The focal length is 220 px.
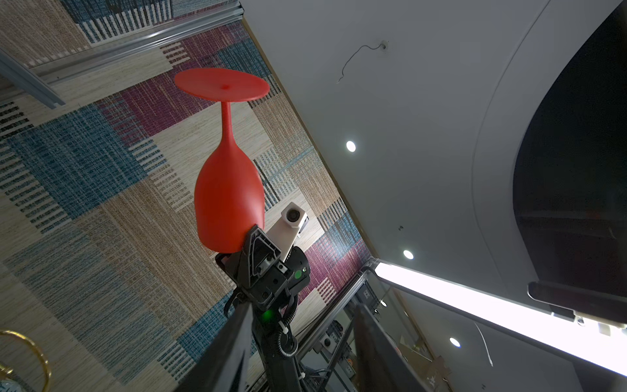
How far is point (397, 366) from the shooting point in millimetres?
67

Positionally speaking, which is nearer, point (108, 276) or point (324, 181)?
point (108, 276)

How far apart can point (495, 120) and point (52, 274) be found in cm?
198.0

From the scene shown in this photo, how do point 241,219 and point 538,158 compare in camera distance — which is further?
point 538,158

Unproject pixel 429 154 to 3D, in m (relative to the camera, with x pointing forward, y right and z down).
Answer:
(1.717, 1.012, -0.258)

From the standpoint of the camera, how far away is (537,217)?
1.56 m

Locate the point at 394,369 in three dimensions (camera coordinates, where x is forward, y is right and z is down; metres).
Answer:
(0.066, 0.028, 0.050)

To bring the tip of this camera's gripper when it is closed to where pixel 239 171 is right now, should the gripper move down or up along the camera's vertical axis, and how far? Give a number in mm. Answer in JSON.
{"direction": "up", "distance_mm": 70}

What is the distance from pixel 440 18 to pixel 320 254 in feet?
4.48

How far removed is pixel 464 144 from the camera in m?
1.48

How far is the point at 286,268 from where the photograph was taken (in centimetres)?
32.5

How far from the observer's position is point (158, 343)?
0.61 m

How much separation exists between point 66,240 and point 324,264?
753 mm

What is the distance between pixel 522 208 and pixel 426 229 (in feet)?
2.54

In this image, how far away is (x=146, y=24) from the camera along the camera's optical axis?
585mm

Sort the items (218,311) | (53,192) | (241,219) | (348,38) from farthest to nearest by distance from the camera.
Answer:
(348,38) → (218,311) → (53,192) → (241,219)

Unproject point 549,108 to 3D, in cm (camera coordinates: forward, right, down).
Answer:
(112.8, 128.1, -38.8)

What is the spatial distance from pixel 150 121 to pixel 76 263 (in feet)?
1.27

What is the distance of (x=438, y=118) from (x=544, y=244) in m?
1.25

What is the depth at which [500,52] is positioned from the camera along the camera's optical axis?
3.616 feet

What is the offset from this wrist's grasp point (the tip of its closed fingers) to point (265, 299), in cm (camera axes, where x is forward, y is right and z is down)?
(18.8, -4.5, 8.1)

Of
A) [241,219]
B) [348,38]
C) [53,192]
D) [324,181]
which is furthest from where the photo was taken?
[348,38]

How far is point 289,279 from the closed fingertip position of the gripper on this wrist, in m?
0.24

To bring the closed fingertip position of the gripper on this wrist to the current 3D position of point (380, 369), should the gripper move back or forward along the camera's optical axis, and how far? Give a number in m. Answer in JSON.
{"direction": "back", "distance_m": 0.025}

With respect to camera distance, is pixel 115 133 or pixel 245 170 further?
pixel 115 133

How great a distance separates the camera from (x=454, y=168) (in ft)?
5.36

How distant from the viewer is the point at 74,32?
1.613 feet
